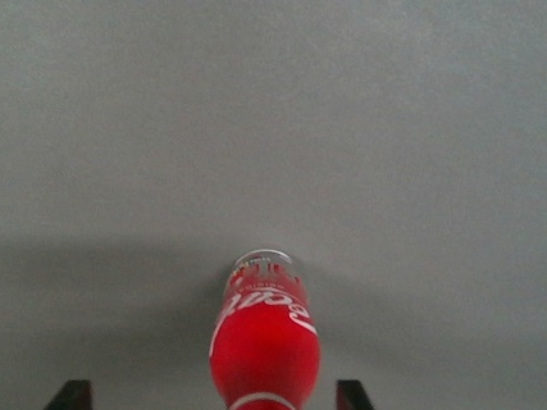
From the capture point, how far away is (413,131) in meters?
0.32

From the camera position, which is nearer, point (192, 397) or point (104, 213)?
point (104, 213)

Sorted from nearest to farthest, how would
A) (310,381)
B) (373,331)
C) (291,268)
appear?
(310,381)
(291,268)
(373,331)

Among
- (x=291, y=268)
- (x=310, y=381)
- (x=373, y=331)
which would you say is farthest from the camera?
(x=373, y=331)

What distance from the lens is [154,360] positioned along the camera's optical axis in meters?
0.34

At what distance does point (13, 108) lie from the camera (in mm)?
311

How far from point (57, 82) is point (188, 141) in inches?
3.63

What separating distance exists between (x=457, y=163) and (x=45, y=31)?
275 millimetres

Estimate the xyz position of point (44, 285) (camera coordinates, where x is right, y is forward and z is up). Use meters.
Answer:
(-0.158, 0.328, -0.055)

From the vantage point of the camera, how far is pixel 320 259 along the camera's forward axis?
33.1cm

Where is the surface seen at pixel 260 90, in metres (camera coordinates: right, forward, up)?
(-0.009, 0.314, 0.072)

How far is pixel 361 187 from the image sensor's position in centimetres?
32.5

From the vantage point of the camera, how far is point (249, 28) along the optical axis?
1.012ft

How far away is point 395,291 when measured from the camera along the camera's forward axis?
33.6cm

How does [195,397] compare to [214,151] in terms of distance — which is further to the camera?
[195,397]

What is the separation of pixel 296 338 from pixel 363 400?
0.281ft

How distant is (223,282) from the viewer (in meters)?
0.33

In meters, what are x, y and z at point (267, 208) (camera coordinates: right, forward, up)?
(-0.005, 0.325, -0.002)

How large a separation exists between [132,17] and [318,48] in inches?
4.60

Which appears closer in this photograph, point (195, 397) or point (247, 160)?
point (247, 160)

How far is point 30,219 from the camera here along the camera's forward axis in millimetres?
321

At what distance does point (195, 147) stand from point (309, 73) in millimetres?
86

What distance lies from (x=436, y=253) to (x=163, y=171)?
0.615 feet
